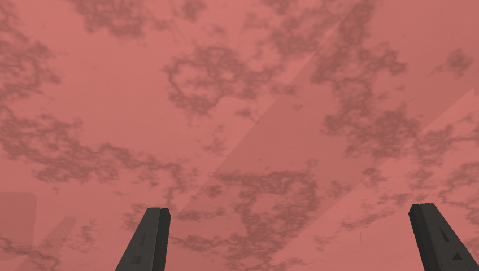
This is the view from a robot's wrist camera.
<question>Let me know the depth of the spot at pixel (13,100). No need to be exact. Tell me briefly.</question>
<answer>Looks like 0.23 m.</answer>
<question>which way to nudge the arm for the spot at pixel (327,154), left or right
Tell me briefly.</question>
<answer>Right.</answer>
<question>what's the side-to-side gap from the fingers to the spot at pixel (181,126)
No need to be exact. Tell me briefly.</question>
<answer>Roughly 0.05 m left.</answer>
<question>How much farther forward along the gripper's pointing direction is the spot at pixel (181,126) than the fingertips? No need to be exact. Tell me briefly.</question>
<answer>Approx. 0.09 m.</answer>
<question>0.04 m forward along the gripper axis — would that still leave it short of the spot at pixel (327,154)? (yes/no)</question>
<answer>Yes.</answer>
